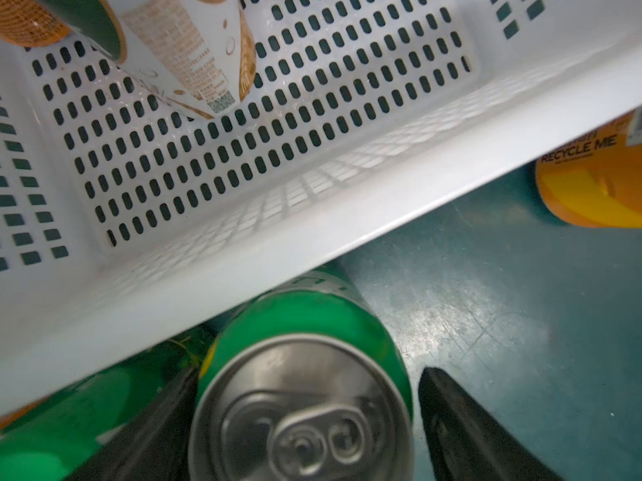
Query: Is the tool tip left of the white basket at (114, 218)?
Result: No.
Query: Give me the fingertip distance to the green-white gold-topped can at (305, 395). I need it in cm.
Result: I'd put it at 2.6 cm.
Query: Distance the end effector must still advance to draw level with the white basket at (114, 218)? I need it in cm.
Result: Close to 9.3 cm.
